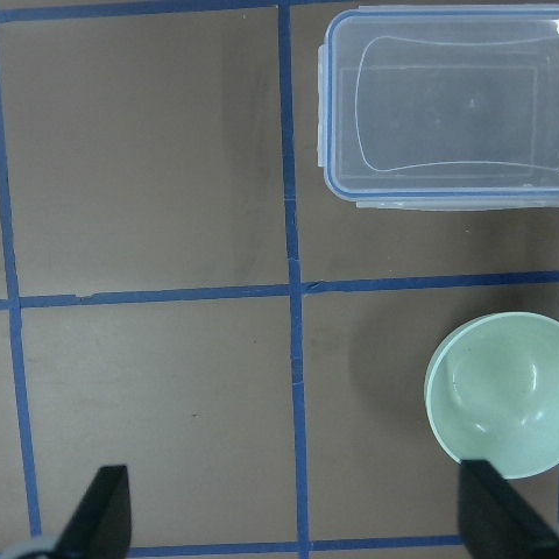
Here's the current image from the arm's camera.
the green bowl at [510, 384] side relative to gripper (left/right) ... Right.
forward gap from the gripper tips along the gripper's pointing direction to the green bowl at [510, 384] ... 30.6 cm.
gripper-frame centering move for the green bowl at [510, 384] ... Right: 21.3 cm, down: 6.8 cm.
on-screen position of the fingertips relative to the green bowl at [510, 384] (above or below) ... Below.
